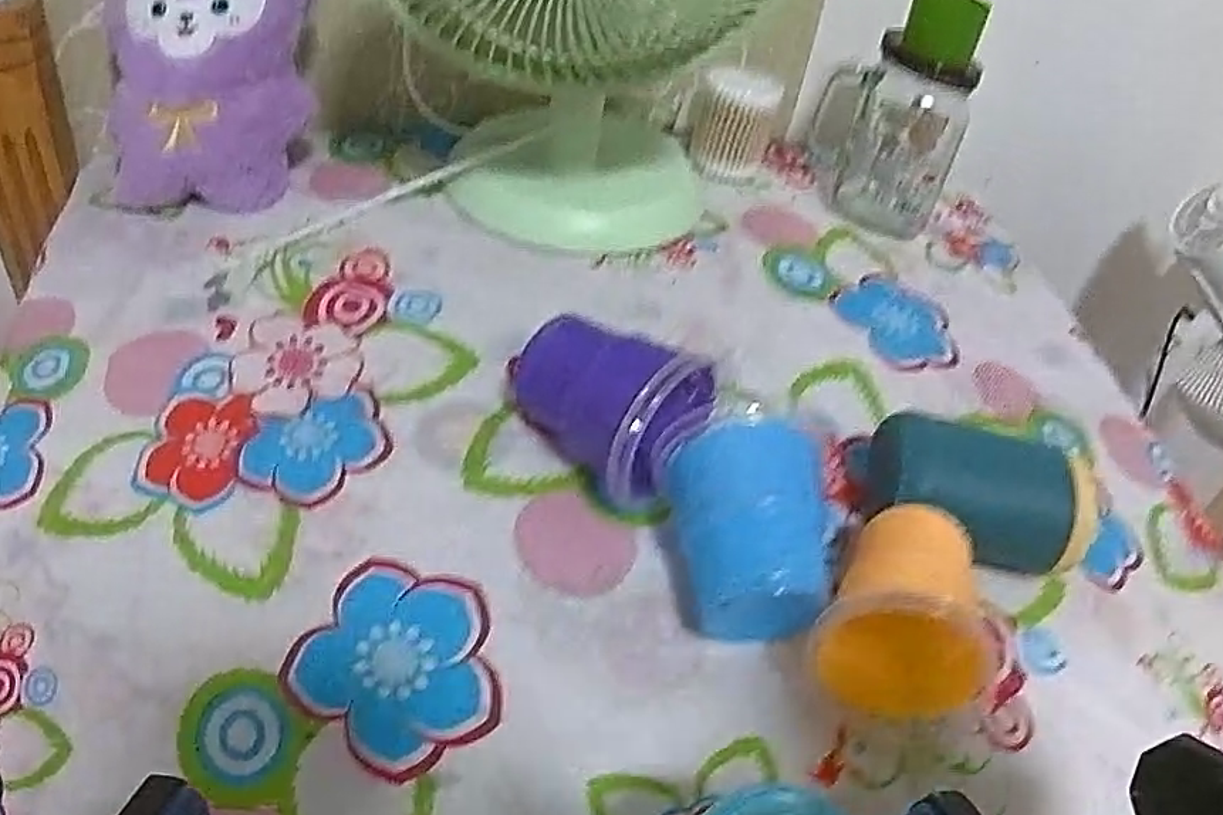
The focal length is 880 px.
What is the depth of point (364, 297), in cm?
46.8
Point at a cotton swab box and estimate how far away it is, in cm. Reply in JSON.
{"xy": [730, 125], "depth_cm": 55.7}
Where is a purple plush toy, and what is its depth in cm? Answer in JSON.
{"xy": [206, 46], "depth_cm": 42.8}
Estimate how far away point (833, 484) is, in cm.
42.1
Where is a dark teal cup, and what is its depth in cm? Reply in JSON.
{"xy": [973, 494], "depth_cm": 36.5}
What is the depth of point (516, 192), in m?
0.514
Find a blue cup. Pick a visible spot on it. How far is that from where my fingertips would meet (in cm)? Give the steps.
Where the fingertips would meet: at (546, 767), depth ≈ 13.1 cm
Blue cup: at (745, 530), depth ≈ 33.1 cm
Ahead = object depth - fingertip depth = 33.1 - 13.1 = 20.0 cm
Right of the fingertips ≈ 7.6 cm
Down from the fingertips ≈ -3.8 cm
Straight-line distance = sqrt(ahead^2 + right^2 + down^2) = sqrt(20.0^2 + 7.6^2 + (-3.8)^2) = 21.7 cm
